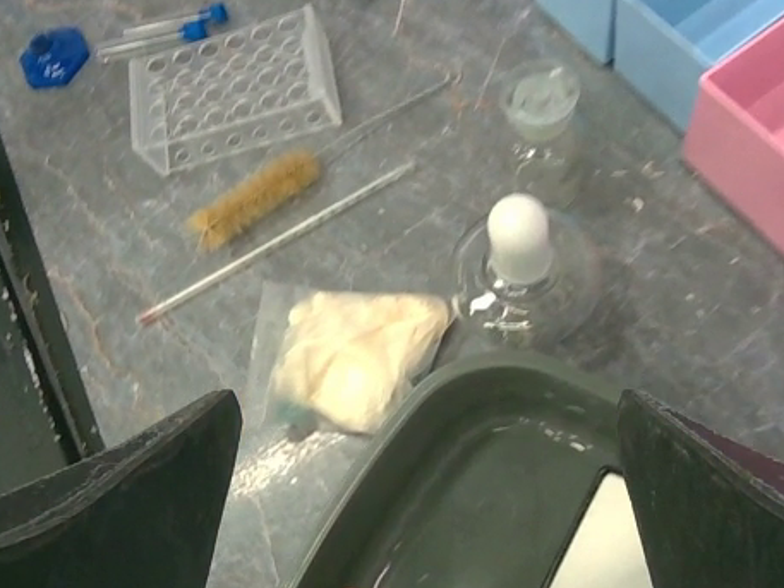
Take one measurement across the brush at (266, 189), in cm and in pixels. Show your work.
Actual span ≈ 9.0 cm
Endpoints: (199, 235), (317, 156)
Span in the image = √((317 − 199)² + (235 − 156)²) = 142 px
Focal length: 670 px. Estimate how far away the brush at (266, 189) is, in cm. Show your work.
Distance from the camera = focal length × actual span / span in the image = 670 × 9.0 / 142 = 42.5 cm
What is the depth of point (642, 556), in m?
0.299
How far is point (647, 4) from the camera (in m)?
0.385
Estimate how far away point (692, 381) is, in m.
0.357
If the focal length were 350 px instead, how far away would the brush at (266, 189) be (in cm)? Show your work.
Distance from the camera = focal length × actual span / span in the image = 350 × 9.0 / 142 = 22.2 cm
